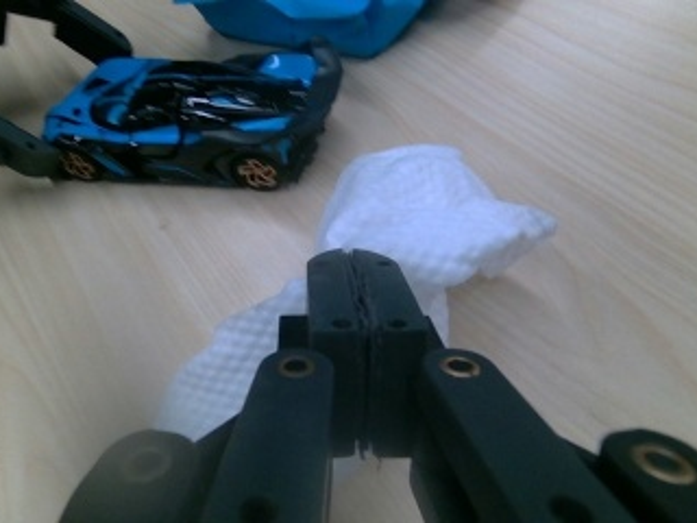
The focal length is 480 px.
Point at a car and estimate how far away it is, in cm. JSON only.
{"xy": [164, 120], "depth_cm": 20.1}
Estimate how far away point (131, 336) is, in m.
0.177
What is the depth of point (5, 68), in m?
0.303
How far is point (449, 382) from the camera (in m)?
0.066
